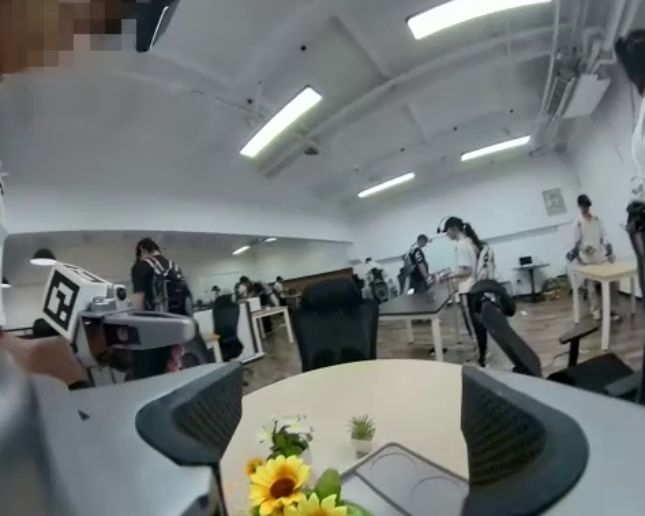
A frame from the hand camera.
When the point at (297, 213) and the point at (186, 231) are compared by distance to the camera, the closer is the point at (186, 231).
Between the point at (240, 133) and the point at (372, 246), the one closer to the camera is the point at (240, 133).
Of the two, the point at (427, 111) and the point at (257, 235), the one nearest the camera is the point at (427, 111).
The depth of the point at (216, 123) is 9.0 ft.
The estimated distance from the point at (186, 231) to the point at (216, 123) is 5.8 ft.
